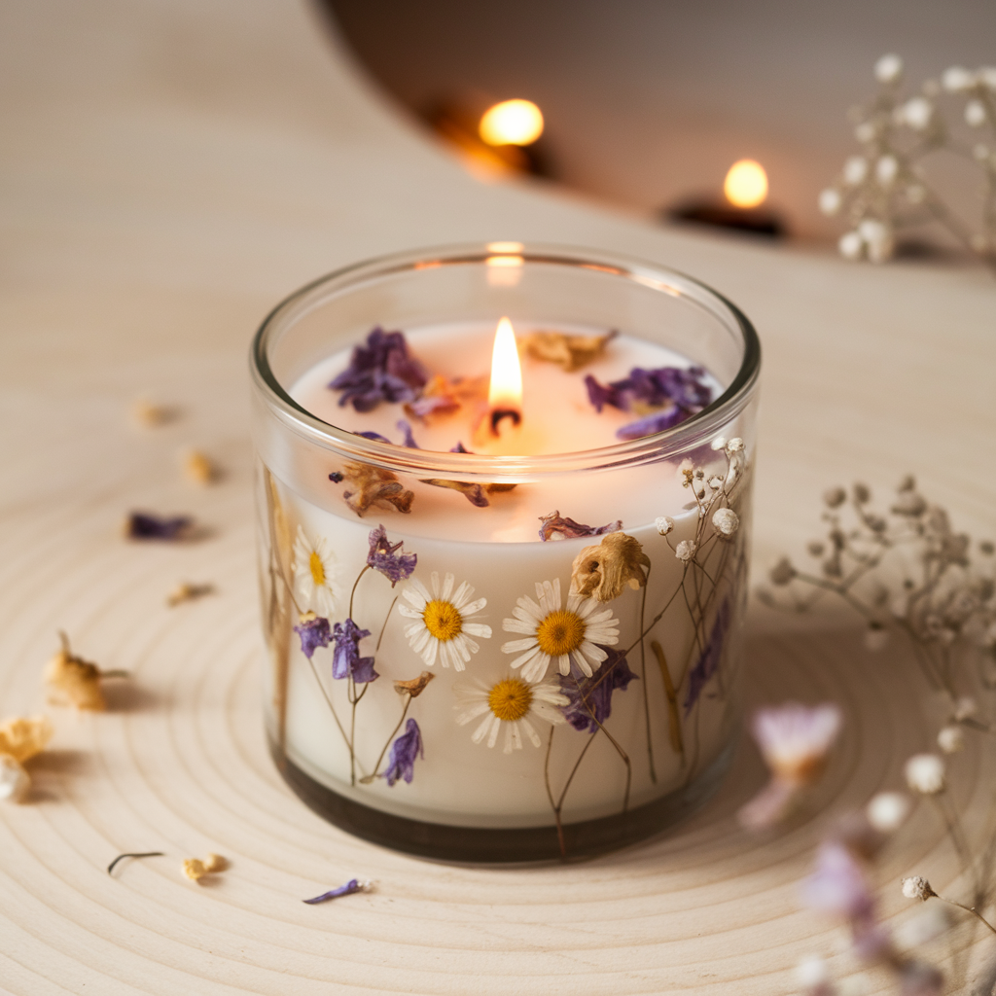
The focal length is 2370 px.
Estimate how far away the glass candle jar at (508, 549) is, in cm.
39.1
